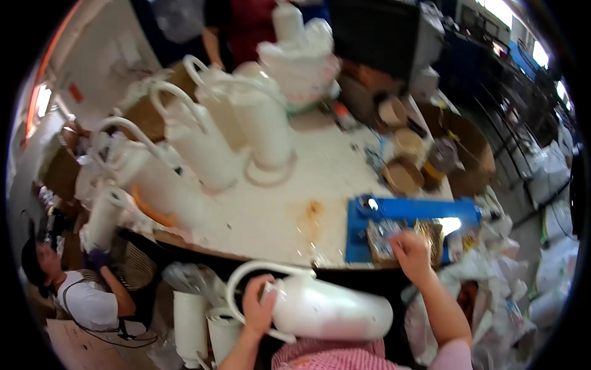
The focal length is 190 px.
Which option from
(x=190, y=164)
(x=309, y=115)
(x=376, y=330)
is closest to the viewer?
(x=376, y=330)

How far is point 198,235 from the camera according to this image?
60.2 centimetres

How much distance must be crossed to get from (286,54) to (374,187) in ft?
1.756

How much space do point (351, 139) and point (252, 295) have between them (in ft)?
2.108

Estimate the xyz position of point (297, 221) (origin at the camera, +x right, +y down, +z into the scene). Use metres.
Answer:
(0.005, 0.091, 0.586)

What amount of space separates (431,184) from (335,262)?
45.0 cm

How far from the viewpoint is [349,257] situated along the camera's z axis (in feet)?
1.637

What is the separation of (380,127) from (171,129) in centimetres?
76.7

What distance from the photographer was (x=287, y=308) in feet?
1.127

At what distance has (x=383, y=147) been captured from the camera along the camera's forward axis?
67.9 cm

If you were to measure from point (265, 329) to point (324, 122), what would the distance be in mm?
770

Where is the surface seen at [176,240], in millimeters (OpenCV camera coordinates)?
(-460, 184, 612)

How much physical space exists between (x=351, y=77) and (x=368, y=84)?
8.6cm

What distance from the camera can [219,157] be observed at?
61.7 centimetres

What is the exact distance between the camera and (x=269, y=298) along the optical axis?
1.177ft

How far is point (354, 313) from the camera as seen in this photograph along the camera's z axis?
36.0 cm

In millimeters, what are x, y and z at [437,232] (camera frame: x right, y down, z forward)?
(431, 123, 450)

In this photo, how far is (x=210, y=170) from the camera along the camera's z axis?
63.3 cm

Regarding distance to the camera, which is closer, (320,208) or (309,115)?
(320,208)

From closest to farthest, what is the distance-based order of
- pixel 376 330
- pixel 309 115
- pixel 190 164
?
pixel 376 330 → pixel 190 164 → pixel 309 115

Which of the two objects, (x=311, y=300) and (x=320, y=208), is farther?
(x=320, y=208)

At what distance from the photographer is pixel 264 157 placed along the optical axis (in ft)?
2.322
